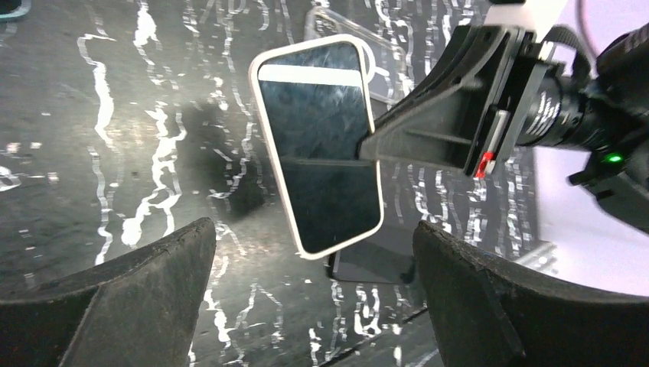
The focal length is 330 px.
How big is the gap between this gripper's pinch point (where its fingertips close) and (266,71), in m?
0.10

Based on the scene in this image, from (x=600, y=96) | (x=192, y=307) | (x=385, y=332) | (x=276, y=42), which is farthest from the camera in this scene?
(x=385, y=332)

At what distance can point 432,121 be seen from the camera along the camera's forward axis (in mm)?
233

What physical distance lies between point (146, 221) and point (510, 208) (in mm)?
616

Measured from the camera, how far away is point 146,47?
0.26 m

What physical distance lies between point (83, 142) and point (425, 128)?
0.25 meters

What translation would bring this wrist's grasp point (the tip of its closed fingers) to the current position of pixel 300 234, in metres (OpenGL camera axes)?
(-0.010, -0.016, -0.084)

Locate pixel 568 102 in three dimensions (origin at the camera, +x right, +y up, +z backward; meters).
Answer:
(0.177, 0.060, -0.232)

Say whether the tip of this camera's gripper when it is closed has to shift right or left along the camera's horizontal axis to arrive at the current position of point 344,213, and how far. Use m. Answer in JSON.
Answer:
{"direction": "right", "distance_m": 0.022}

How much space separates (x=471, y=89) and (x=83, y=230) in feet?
0.96

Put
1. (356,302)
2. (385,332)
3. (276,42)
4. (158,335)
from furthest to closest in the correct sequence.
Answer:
(385,332) → (356,302) → (276,42) → (158,335)

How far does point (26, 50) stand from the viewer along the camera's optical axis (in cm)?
22.1

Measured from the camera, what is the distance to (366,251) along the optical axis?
1.311 ft

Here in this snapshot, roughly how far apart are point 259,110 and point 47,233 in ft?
0.57

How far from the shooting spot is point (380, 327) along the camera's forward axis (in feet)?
1.37

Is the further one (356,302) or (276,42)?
(356,302)

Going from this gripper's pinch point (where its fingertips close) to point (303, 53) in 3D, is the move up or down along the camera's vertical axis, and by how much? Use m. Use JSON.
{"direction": "up", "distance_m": 0.098}

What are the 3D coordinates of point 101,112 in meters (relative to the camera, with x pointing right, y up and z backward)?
(-0.163, 0.056, -0.245)

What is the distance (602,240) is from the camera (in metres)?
0.65

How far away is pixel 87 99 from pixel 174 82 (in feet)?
0.21

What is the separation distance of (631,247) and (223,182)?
75.8cm

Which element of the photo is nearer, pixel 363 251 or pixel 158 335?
pixel 158 335

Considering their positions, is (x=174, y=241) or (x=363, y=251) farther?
(x=363, y=251)

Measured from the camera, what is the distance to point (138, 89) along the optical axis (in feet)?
0.85

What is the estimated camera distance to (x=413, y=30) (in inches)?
18.03

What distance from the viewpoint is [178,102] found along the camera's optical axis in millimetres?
277

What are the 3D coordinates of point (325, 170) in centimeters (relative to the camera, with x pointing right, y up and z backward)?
(0.5, 1.2, -22.9)
